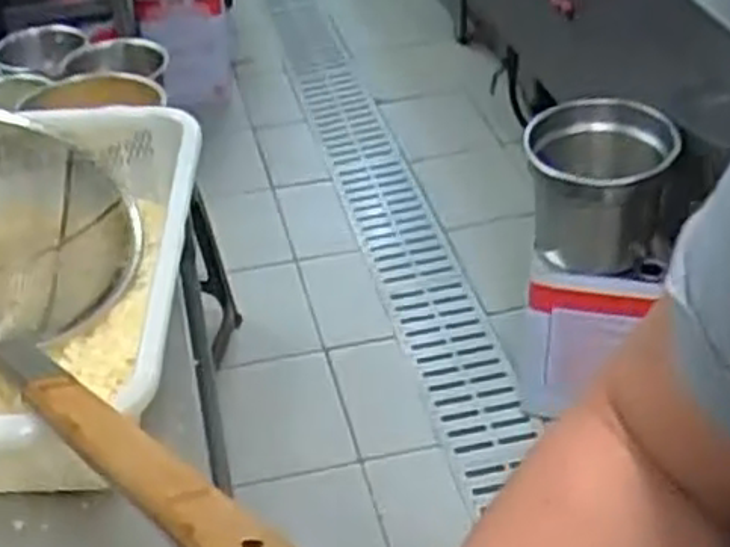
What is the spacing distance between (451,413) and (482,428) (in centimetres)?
8.2

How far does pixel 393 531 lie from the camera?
74.65 inches

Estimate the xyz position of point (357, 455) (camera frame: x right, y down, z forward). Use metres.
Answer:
(-0.016, 0.372, 2.028)

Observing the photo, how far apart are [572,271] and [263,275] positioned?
3.313 feet

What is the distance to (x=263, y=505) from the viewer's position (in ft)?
6.327

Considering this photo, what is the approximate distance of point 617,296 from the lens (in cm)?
178.8

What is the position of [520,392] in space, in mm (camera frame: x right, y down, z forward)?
(335, 256, 2152)

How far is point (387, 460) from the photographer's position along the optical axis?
6.634 feet

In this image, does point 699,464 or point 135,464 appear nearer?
point 699,464

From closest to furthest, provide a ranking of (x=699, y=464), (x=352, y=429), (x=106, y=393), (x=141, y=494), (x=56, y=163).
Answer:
(x=699, y=464), (x=141, y=494), (x=106, y=393), (x=56, y=163), (x=352, y=429)

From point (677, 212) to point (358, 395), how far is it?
2.694 ft

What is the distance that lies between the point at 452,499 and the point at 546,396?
31.7cm

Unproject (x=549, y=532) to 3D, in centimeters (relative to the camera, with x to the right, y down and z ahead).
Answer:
(7.8, 10.9, 42.1)

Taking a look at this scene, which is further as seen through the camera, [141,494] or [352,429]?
[352,429]

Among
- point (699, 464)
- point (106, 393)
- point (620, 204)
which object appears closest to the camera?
point (699, 464)

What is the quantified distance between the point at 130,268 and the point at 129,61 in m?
0.605

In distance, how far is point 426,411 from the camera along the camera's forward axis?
2141 mm

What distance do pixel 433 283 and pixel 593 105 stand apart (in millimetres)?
880

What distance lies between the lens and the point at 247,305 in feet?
7.986

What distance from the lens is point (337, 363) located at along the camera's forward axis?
2.299m

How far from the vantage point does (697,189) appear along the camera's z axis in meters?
1.706

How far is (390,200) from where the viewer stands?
2918mm
